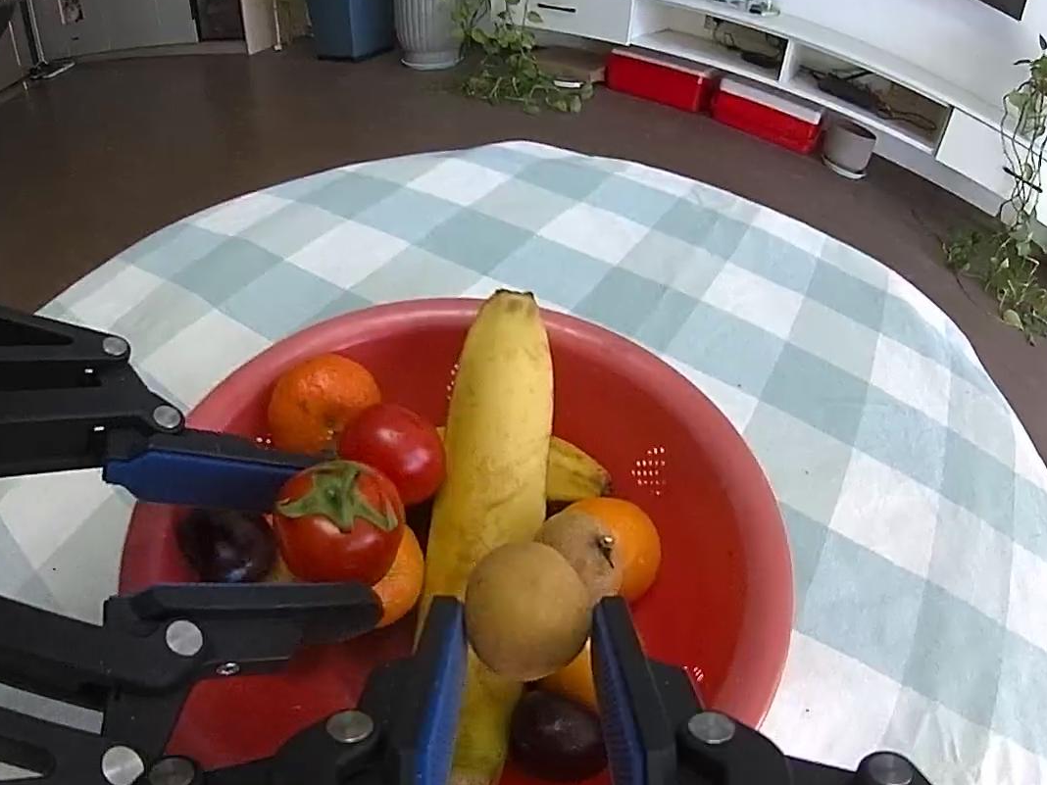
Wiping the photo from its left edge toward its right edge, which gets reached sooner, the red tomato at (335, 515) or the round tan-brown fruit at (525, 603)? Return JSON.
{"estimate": "the red tomato"}
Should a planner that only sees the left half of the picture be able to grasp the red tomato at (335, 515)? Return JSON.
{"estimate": "yes"}
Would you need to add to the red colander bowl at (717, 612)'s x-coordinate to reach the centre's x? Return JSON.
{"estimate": "no"}
